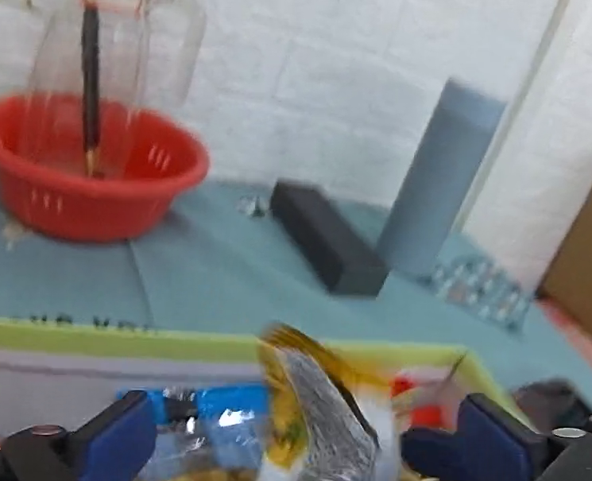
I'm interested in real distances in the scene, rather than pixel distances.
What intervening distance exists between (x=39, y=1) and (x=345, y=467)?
474 mm

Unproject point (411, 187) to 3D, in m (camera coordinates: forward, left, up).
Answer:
(0.533, -0.105, 0.049)

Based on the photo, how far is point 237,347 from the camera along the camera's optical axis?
23.9 centimetres

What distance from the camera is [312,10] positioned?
0.537 m

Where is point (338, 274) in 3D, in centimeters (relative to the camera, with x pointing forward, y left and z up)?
(46.7, -3.4, -2.7)

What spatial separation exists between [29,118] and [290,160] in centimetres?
28.3

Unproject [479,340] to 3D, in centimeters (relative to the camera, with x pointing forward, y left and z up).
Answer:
(49.7, -16.1, -8.7)

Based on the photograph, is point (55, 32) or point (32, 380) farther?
point (55, 32)

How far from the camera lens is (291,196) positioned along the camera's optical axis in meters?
0.547

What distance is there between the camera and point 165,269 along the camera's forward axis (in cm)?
42.3

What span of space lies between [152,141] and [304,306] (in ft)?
0.658

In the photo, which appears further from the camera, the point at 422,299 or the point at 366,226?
the point at 366,226

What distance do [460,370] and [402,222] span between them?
27.2cm

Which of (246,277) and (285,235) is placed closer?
(246,277)

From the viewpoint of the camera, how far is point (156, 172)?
500mm

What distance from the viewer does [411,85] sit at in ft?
2.019

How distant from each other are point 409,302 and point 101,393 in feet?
1.125

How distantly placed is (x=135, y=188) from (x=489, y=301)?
369 millimetres

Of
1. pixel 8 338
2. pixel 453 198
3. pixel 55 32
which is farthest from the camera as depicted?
pixel 453 198

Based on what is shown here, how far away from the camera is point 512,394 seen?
1.394 ft

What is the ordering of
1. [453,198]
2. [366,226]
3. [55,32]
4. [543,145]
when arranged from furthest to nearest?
[543,145], [366,226], [453,198], [55,32]

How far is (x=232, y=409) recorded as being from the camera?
0.737 ft

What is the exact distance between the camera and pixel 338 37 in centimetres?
56.1
